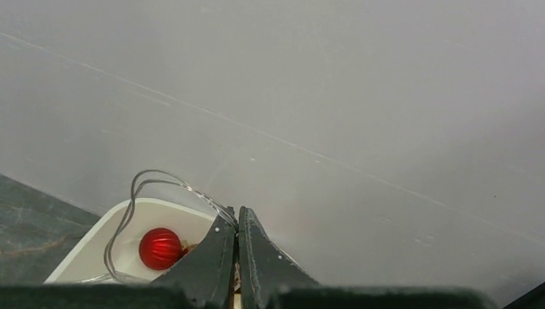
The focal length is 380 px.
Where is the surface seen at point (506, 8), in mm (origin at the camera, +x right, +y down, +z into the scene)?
(192, -120, 337)

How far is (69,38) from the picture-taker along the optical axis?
42.1 centimetres

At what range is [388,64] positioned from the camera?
37.6 centimetres

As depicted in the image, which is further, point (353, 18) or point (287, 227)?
point (287, 227)

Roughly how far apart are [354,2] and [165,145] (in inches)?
10.61

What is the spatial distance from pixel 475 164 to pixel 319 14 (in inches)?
8.76

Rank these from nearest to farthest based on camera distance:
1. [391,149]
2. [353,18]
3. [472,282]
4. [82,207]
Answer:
1. [353,18]
2. [391,149]
3. [472,282]
4. [82,207]

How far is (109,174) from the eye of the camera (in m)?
0.518

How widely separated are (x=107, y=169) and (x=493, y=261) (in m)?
0.504

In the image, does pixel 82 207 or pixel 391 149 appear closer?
pixel 391 149

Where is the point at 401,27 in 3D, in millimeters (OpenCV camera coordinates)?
(115, -114, 358)

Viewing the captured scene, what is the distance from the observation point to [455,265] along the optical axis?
48.3cm

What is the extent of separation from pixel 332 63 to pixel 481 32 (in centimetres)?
12.8

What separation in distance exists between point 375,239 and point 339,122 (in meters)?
0.168

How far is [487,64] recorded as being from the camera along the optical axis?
362 mm

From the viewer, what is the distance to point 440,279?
0.501 m

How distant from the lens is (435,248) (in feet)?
1.564

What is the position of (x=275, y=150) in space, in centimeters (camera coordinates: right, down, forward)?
(0.3, -0.4, 44.9)

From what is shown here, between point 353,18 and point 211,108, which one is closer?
point 353,18

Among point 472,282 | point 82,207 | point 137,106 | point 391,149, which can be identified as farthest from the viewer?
point 82,207

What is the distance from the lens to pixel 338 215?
1.572ft

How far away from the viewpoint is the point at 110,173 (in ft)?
1.699

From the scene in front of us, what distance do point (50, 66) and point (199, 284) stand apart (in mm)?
466
